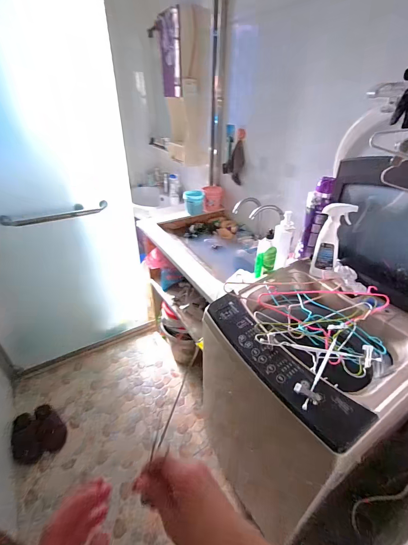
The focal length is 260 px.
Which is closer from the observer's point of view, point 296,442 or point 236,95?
point 296,442

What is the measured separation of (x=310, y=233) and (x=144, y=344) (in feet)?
4.337

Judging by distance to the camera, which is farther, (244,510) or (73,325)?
(73,325)

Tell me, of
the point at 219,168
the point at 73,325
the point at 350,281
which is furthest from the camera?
the point at 73,325

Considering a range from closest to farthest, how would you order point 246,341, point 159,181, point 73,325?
point 246,341, point 73,325, point 159,181

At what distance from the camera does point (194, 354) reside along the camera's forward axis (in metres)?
1.598

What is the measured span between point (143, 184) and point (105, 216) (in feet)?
2.812

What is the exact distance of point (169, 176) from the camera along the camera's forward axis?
2.237 meters

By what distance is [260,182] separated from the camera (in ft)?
5.018

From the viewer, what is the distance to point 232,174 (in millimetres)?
1576

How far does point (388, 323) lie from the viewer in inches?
30.80

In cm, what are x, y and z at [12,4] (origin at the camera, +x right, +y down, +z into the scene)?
(-71.1, -99.5, 97.6)

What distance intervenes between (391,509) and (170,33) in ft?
7.543

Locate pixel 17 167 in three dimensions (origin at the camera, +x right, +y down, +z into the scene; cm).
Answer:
(-96.6, -54.3, 136.2)

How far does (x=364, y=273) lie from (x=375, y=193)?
0.921ft

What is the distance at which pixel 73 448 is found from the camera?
1.358m

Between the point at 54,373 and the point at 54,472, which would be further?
the point at 54,373

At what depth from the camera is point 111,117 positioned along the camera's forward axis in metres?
1.330

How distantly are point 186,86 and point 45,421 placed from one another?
6.794 feet

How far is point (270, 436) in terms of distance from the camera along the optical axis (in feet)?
4.167

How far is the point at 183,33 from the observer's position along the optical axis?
146.8 centimetres

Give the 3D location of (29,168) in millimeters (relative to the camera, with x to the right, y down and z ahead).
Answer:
(-922, -547, 1386)

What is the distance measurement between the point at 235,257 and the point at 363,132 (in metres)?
0.783
